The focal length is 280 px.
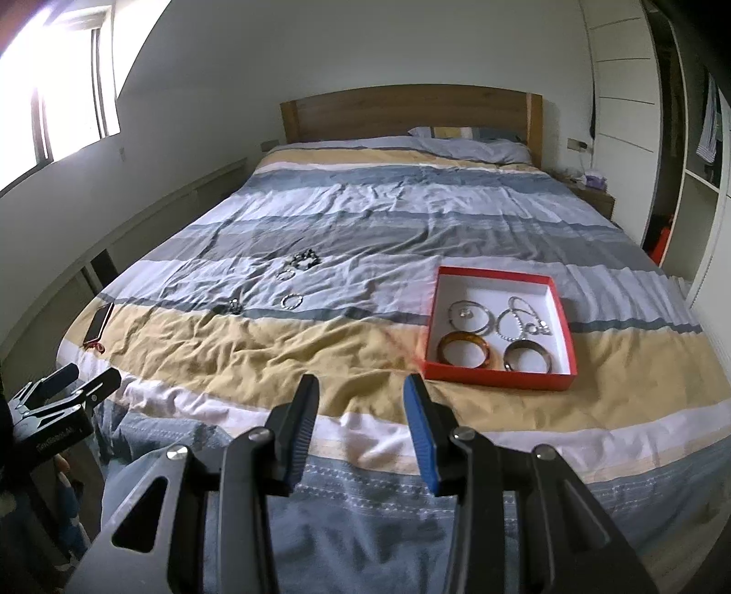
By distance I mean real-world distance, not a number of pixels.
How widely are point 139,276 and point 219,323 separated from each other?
0.491 m

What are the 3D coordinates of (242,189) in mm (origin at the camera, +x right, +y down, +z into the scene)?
(-605, -601, 1252)

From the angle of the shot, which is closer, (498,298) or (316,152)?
(498,298)

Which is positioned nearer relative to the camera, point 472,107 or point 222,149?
point 472,107

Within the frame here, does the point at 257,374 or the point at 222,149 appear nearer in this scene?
the point at 257,374

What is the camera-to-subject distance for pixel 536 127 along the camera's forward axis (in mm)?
1316

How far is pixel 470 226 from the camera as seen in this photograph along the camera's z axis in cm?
65.3

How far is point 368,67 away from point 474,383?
202.6 centimetres

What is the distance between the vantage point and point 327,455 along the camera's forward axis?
255 millimetres

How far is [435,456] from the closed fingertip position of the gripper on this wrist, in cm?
6.2

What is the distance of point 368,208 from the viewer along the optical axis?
0.805 meters

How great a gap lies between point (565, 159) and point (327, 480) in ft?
7.539

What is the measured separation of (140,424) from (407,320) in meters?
0.442

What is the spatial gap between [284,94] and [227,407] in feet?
7.130

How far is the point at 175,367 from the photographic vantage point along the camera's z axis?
387 mm

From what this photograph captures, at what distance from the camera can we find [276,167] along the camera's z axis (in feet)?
4.616

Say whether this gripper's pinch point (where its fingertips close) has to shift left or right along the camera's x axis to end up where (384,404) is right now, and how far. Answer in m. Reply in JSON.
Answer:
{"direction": "right", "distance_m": 0.025}

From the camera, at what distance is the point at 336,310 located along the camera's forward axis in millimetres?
451

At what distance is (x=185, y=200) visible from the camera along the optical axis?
148.6 cm

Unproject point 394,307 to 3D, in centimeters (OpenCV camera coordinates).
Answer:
(5.3, 0.0, 44.8)

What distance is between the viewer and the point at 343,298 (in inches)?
18.57

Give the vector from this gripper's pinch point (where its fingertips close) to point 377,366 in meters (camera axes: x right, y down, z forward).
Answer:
(0.020, 0.040, 0.230)

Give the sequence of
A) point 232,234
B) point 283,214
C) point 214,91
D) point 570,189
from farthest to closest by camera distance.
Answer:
1. point 214,91
2. point 570,189
3. point 283,214
4. point 232,234

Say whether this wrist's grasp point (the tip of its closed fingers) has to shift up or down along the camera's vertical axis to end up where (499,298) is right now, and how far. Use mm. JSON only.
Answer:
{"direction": "up", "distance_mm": 52}

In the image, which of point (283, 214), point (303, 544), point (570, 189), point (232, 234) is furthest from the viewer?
point (570, 189)

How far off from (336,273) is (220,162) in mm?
1868

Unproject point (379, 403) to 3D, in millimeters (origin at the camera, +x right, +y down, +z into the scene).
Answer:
(21, 112, 313)
